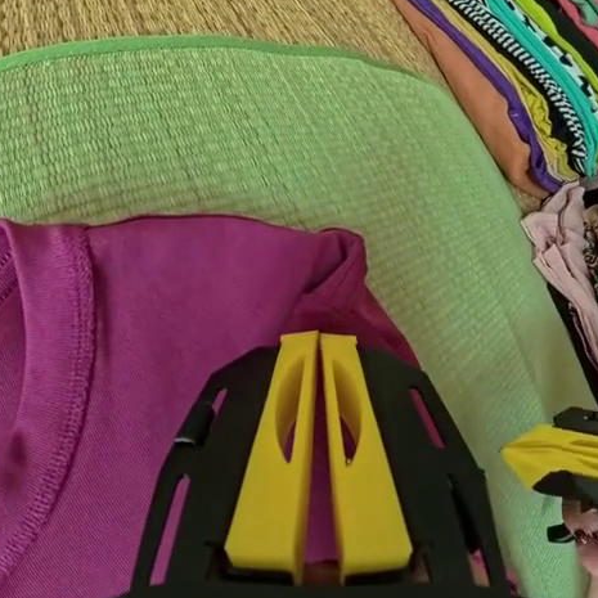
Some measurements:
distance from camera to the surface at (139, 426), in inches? 6.0 inches
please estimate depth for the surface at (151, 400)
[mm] 160 millimetres
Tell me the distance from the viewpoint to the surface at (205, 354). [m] 0.181 metres
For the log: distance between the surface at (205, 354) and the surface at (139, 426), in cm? 4.9 centimetres
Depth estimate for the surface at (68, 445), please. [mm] 134 millimetres
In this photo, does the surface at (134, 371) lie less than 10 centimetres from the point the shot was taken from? No
